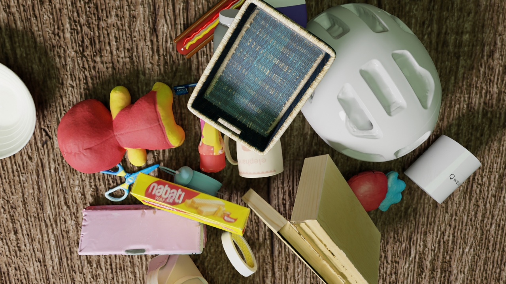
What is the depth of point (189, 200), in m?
0.619
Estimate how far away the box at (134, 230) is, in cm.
68.6
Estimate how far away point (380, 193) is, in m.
0.659
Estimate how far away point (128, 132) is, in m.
0.581
